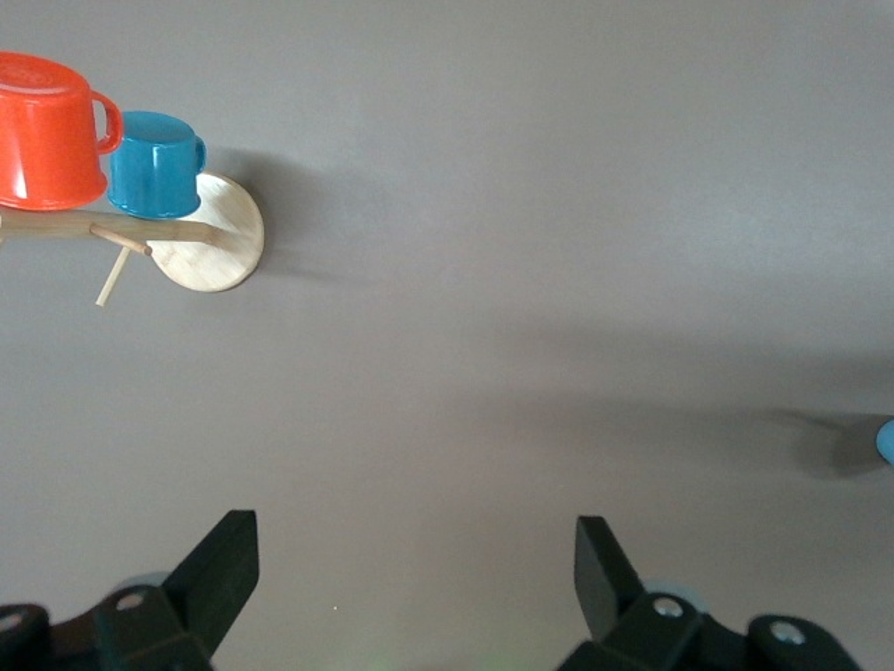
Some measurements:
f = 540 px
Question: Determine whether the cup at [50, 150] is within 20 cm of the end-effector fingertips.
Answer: no

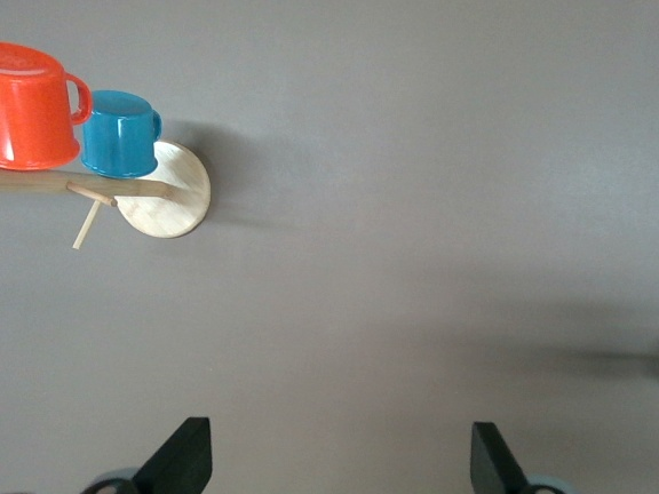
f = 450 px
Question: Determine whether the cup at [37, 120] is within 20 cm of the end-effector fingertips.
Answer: no

